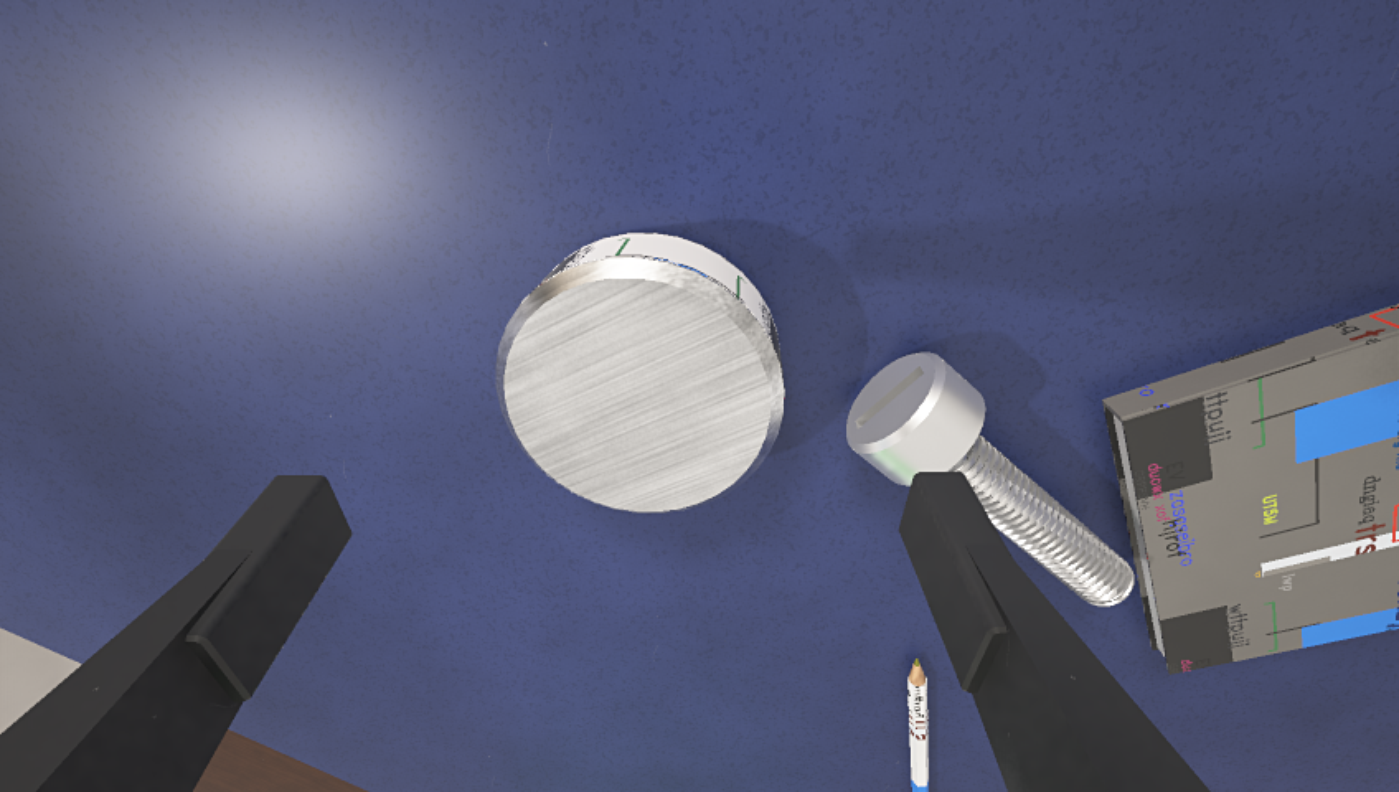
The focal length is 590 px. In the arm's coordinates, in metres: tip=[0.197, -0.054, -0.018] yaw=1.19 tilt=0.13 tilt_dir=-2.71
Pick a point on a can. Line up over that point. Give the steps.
Can: pixel (644, 375)
Going straight down, the gripper lands at: (674, 331)
Offset right in the image ≈ -0.008 m
Offset up in the image ≈ -0.014 m
Image right, in the arm's axes = (cos(yaw), sin(yaw)) = (cos(1.19), sin(1.19)) = (0.372, 0.928)
Image up, in the arm's axes = (-sin(yaw), cos(yaw)) = (-0.928, 0.372)
Move = offset right · image right + offset up · image up = -0.008 · (0.372, 0.928) + (-0.014) · (-0.928, 0.372) = (0.010, -0.013) m
Goal = tip + move = (0.197, -0.054) + (0.010, -0.013) = (0.207, -0.067) m
Length of the move = √(0.010² + (-0.013)²) = 0.016 m
Lined up before moving (within 0.02 m)? 0.016 < 0.02, so yes
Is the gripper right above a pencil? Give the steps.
Pencil: pixel (918, 728)
Going straight down, the gripper lands at: (674, 331)
Offset right in the image ≈ 0.109 m
Offset up in the image ≈ -0.206 m
Image right, in the arm's axes = (cos(yaw), sin(yaw)) = (cos(1.19), sin(1.19)) = (0.372, 0.928)
Image up, in the arm's axes = (-sin(yaw), cos(yaw)) = (-0.928, 0.372)
Move = offset right · image right + offset up · image up = 0.109 · (0.372, 0.928) + (-0.206) · (-0.928, 0.372) = (0.232, 0.025) m
Goal = tip + move = (0.197, -0.054) + (0.232, 0.025) = (0.429, -0.029) m
Length of the move = √(0.232² + 0.025²) = 0.233 m
Lined up (within 0.02 m)? 0.233 ≥ 0.02, so no
